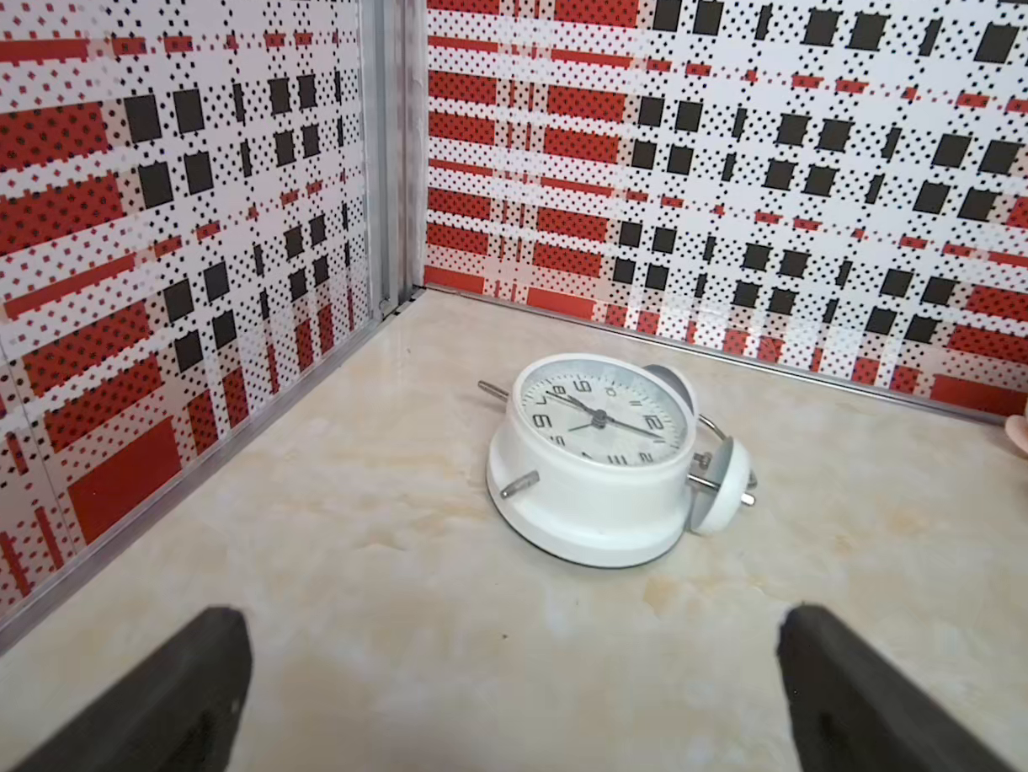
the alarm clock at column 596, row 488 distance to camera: 0.265 metres
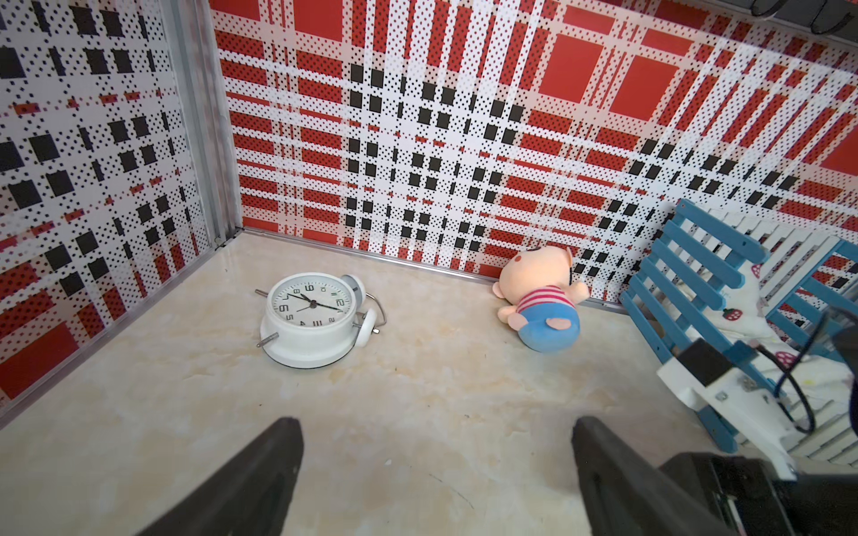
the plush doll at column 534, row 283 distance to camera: 0.456 metres
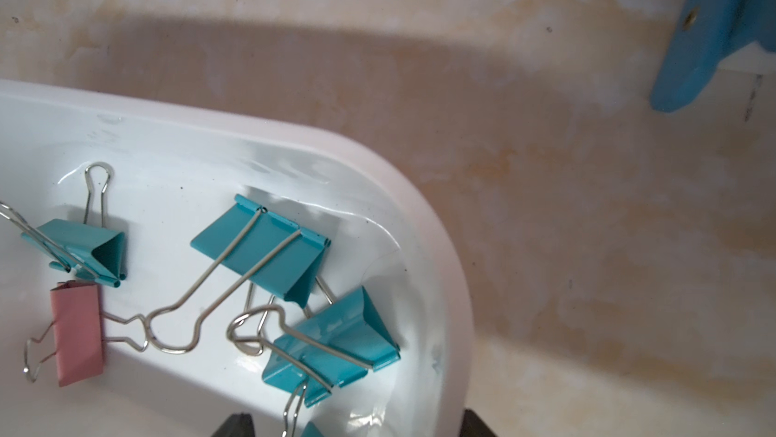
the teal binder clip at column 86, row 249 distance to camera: 0.169 metres
